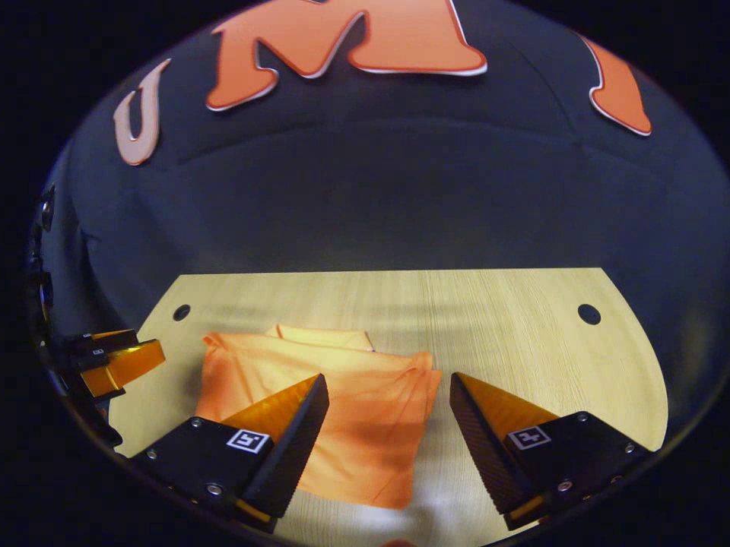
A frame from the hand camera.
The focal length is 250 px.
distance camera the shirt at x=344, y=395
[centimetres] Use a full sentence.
The shirt at x=344, y=395 sits 26.3 cm from the camera.
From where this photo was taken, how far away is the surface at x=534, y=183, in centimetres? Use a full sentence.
Along the camera's viewing axis, the surface at x=534, y=183 is 26.7 cm out.
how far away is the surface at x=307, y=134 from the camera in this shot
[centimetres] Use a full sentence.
The surface at x=307, y=134 has a depth from the camera of 26.4 cm.
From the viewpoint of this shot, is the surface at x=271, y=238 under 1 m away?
Yes
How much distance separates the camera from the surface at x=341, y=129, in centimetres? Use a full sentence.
The distance between the lens and the surface at x=341, y=129 is 25.5 cm.
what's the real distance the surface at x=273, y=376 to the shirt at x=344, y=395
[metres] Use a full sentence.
Measured in 3D, the distance from the surface at x=273, y=376 to the shirt at x=344, y=395 is 0.104 m.
